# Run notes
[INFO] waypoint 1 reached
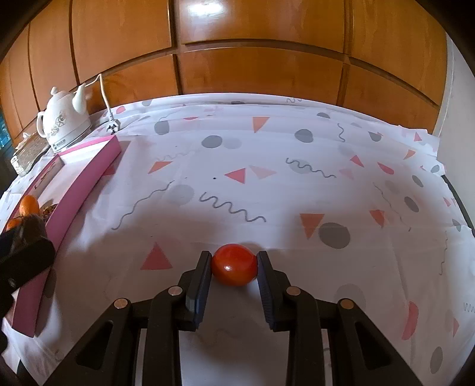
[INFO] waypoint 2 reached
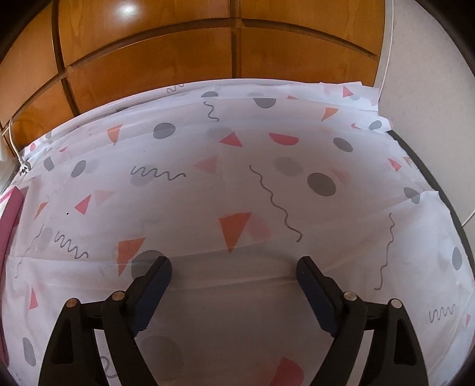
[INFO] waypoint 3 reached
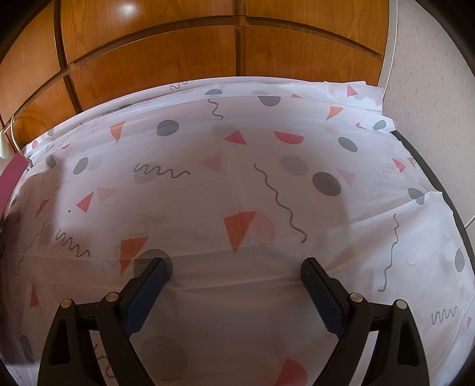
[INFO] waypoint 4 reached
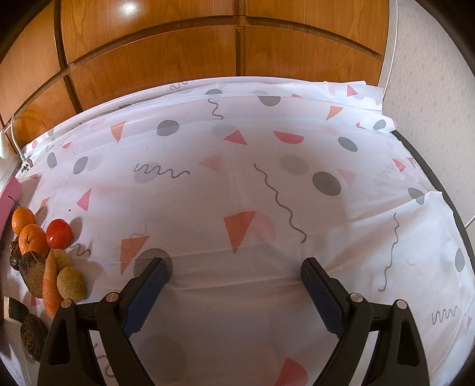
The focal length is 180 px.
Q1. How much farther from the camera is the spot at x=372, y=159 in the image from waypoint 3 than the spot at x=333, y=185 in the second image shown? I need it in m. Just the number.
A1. 0.025

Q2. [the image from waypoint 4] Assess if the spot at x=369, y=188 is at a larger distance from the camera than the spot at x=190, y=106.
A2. no

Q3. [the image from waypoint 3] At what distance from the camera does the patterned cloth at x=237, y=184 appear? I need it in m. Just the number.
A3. 0.158

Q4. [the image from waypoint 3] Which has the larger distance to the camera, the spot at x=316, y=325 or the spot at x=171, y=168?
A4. spot at x=171, y=168

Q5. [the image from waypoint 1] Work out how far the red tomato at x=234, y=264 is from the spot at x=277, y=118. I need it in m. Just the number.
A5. 0.228

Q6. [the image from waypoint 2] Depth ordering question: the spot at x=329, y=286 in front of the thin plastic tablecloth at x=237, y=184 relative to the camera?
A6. yes

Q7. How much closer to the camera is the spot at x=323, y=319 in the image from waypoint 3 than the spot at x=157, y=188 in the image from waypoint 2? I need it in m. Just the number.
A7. 0.092

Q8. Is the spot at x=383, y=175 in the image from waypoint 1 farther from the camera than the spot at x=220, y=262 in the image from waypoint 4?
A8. yes

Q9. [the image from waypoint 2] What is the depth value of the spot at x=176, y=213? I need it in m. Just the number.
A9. 0.143

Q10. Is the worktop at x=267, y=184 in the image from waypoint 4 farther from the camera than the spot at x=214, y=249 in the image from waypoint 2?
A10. yes

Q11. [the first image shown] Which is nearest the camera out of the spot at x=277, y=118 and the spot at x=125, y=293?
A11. spot at x=125, y=293

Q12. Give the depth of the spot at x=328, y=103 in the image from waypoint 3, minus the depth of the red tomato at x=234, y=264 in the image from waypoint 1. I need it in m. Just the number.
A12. 0.106

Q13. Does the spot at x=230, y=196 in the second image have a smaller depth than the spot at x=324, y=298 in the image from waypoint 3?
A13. no

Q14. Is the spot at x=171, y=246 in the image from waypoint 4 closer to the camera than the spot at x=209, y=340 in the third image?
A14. no

